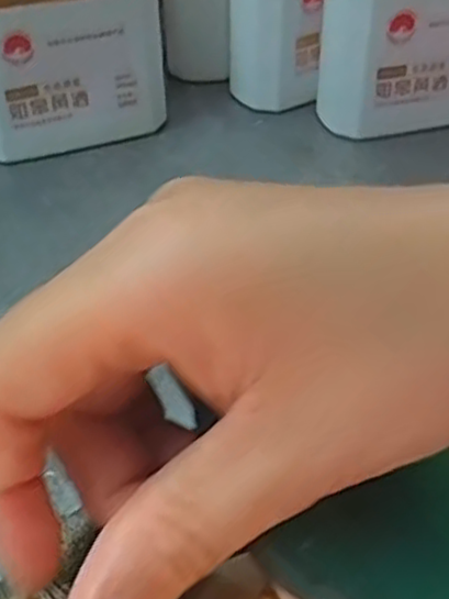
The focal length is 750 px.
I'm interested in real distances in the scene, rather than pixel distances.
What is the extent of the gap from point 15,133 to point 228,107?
0.450 feet

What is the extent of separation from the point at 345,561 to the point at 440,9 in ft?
1.081

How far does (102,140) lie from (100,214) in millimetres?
68

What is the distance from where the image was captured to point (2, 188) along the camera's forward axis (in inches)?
16.18

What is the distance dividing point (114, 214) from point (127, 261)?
0.877ft

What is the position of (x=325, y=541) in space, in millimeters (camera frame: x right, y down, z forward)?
(19, 46, 146)

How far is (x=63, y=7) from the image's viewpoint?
0.378m

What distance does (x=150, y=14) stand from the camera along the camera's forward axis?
40.1cm

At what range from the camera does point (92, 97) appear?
1.372 ft

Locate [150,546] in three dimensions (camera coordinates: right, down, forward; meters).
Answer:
(-0.013, 0.043, 0.135)

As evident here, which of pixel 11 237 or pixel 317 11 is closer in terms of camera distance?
pixel 11 237

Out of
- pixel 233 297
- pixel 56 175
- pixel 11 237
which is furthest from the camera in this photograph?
pixel 56 175

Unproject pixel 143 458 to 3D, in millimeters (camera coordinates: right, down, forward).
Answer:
(-17, 34, 163)

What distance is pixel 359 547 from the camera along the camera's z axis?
14.7cm

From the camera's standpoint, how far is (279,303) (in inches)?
5.07

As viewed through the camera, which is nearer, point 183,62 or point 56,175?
point 56,175

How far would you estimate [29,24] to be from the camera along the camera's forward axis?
0.377m

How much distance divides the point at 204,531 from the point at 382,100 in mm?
336

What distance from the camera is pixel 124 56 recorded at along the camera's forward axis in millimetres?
408

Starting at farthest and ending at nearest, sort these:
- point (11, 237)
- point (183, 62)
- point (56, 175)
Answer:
point (183, 62) > point (56, 175) > point (11, 237)

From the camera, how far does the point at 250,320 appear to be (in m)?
0.129

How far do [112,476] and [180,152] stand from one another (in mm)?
306

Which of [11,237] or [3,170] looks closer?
[11,237]
